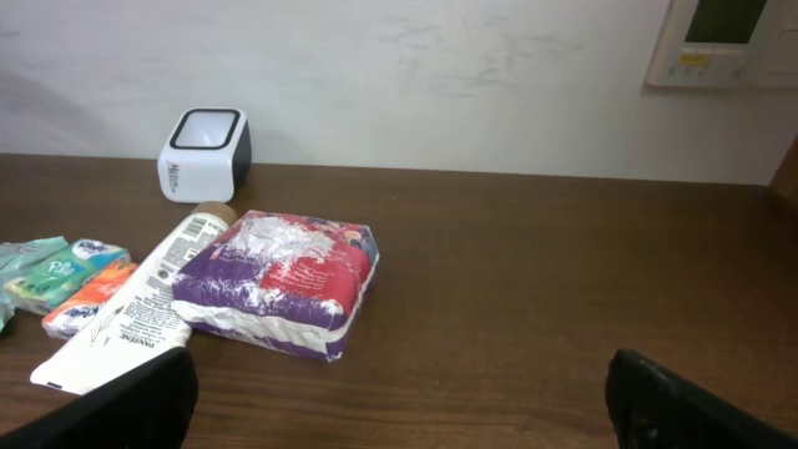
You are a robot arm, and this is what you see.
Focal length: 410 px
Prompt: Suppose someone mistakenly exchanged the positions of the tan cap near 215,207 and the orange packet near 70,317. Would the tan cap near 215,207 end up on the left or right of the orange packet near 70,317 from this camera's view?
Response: left

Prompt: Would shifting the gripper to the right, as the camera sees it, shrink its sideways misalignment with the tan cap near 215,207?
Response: no

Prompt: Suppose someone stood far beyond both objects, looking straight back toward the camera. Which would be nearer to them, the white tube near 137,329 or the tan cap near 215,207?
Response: the tan cap

